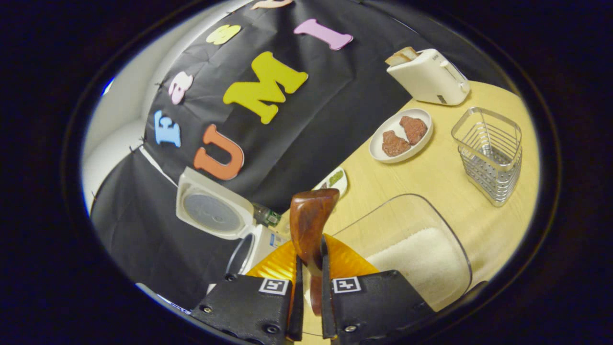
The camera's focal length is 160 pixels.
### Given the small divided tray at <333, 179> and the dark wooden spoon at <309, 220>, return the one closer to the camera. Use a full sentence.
The small divided tray at <333, 179> and the dark wooden spoon at <309, 220> differ in depth, and the closer of them is the dark wooden spoon.

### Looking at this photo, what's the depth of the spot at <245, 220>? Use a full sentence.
From the look of it, the spot at <245, 220> is 0.375 m from the camera.

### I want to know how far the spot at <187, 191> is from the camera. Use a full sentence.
The estimated depth of the spot at <187, 191> from the camera is 0.300 m.

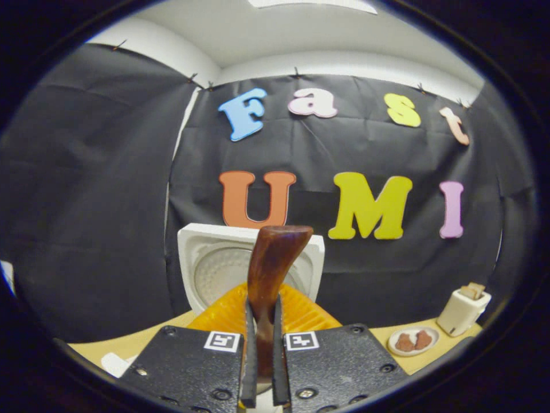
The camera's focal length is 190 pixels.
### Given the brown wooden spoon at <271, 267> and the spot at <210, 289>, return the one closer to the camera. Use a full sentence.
The brown wooden spoon at <271, 267> and the spot at <210, 289> differ in depth, and the closer of them is the brown wooden spoon at <271, 267>.

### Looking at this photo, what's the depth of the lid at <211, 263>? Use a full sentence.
From the look of it, the lid at <211, 263> is 0.260 m from the camera.

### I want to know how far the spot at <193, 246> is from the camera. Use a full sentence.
The estimated depth of the spot at <193, 246> from the camera is 0.259 m.

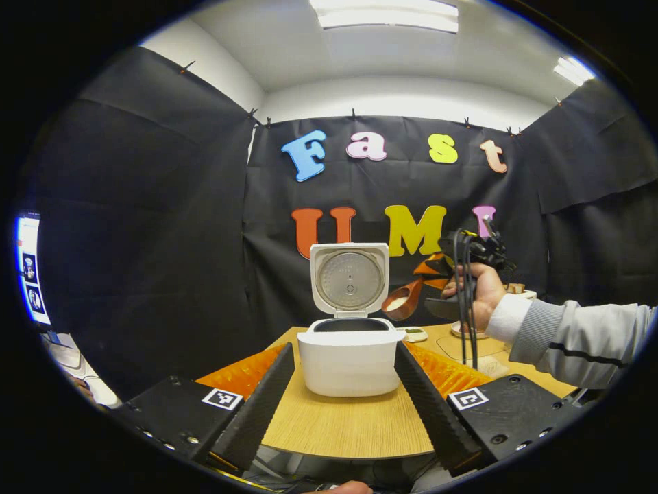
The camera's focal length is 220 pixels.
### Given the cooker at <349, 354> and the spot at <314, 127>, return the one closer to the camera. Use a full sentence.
The cooker at <349, 354> and the spot at <314, 127> differ in depth, and the closer of them is the cooker at <349, 354>.

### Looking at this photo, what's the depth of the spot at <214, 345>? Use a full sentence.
From the look of it, the spot at <214, 345> is 0.768 m from the camera.

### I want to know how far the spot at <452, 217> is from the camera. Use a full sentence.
The estimated depth of the spot at <452, 217> from the camera is 0.977 m.

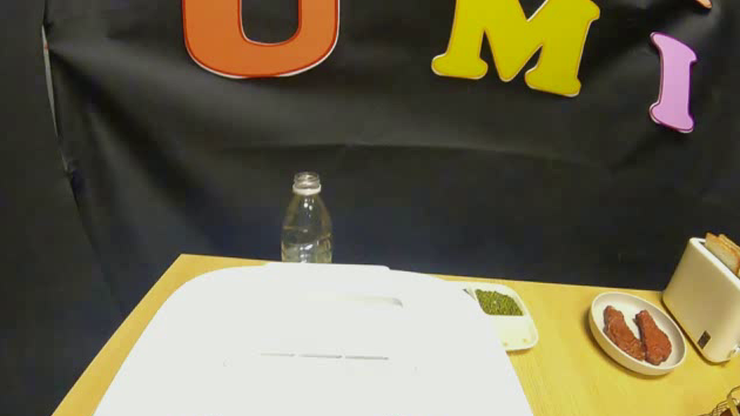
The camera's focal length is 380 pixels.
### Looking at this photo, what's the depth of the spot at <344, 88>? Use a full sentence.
From the look of it, the spot at <344, 88> is 0.610 m from the camera.

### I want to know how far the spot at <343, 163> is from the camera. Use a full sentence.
The estimated depth of the spot at <343, 163> from the camera is 0.665 m.

